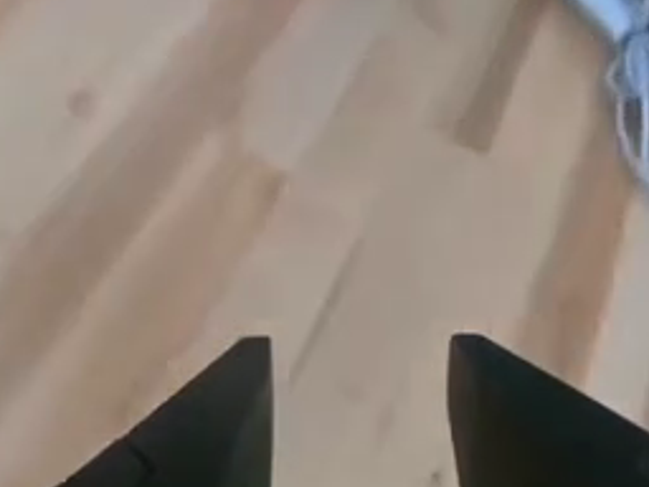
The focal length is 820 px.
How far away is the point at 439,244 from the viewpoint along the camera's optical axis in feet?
1.37

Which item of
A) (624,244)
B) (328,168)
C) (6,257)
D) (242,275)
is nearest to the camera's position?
(6,257)

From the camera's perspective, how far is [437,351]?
1.277ft

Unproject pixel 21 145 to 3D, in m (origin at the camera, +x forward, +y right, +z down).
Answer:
(0.357, -0.134, -0.043)

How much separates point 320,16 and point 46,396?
0.26 metres

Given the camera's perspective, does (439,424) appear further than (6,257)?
Yes

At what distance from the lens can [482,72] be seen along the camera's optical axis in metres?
0.49

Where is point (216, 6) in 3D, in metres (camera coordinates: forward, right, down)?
(0.436, -0.058, -0.128)

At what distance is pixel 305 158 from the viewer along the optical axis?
16.19 inches

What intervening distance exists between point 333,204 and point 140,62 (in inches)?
4.66

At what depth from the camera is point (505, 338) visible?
407 millimetres

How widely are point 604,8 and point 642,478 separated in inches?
20.13

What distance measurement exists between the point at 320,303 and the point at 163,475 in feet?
1.02

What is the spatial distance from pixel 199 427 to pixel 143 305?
27.6 centimetres

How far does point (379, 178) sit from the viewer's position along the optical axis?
423 mm

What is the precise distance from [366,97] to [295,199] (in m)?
0.08

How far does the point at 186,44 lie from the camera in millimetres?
417

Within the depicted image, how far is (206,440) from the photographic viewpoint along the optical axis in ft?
0.24

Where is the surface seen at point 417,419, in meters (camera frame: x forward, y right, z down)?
(0.369, 0.040, 0.078)

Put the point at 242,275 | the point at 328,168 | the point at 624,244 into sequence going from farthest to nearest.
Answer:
the point at 624,244, the point at 328,168, the point at 242,275

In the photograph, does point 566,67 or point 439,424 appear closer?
point 439,424

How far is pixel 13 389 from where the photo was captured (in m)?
0.31
